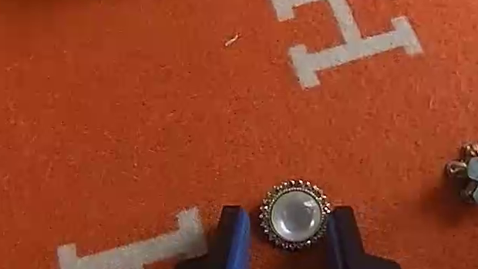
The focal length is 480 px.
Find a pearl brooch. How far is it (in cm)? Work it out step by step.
Pixel: (296, 212)
Endpoints: (283, 249), (303, 181)
Apparent size = √((303 − 283)² + (249 − 181)²) = 71 px
Actual size ≈ 2.0 cm
Depth = focal length × actual size / apparent size = 480 × 2.0 / 71 = 13.5 cm
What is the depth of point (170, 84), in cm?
15.3
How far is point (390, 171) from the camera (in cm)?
13.9
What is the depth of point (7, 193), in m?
0.132
